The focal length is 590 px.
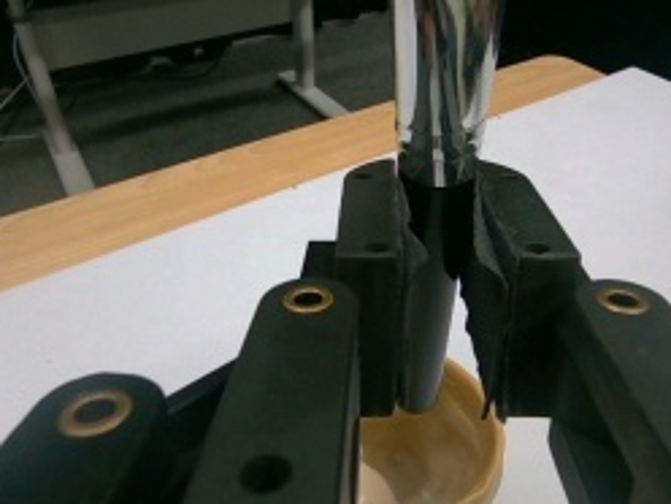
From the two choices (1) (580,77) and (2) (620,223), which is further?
(1) (580,77)

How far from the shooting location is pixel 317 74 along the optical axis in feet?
7.011

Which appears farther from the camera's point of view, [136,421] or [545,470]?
[545,470]

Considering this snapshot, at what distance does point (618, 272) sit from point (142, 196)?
1.064 feet

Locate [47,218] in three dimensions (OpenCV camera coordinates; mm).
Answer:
(-191, -23, 409)

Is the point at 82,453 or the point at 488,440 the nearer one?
the point at 82,453

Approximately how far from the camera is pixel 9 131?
71.80 inches

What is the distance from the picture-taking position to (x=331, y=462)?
54 mm

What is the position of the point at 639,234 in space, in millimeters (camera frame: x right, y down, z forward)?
(200, -11, 368)

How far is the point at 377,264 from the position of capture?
75mm

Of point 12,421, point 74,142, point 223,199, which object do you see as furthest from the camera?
point 74,142

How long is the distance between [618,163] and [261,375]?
44.2 centimetres

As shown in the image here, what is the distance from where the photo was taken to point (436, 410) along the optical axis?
20.4cm

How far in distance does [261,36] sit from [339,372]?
249.5 centimetres

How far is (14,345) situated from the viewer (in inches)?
11.98

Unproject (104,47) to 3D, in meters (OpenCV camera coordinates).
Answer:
(-0.610, -0.544, 1.603)

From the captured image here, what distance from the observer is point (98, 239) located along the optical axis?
392 mm

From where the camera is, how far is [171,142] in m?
1.764

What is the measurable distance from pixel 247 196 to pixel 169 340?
0.151 meters

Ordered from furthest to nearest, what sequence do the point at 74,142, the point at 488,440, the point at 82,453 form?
the point at 74,142, the point at 488,440, the point at 82,453

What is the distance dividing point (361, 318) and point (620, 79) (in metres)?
0.578

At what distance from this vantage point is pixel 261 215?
15.23 inches

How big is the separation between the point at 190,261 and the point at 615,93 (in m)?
0.420
